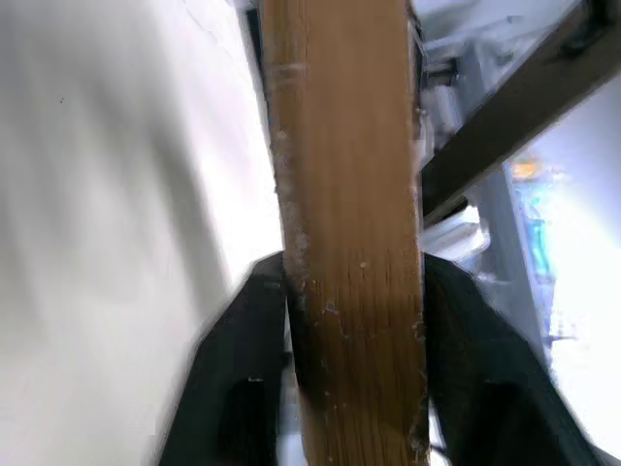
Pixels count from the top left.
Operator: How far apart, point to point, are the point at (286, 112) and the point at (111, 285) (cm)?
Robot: around 15.9 centimeters
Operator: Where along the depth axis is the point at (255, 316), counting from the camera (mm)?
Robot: around 73 millimeters
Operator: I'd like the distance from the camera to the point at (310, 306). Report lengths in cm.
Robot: around 7.6 centimeters
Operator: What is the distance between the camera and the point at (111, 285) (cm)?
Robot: around 19.2 centimeters
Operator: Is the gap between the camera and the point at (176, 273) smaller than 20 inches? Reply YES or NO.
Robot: YES
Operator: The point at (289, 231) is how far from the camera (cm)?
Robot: around 7.7 centimeters
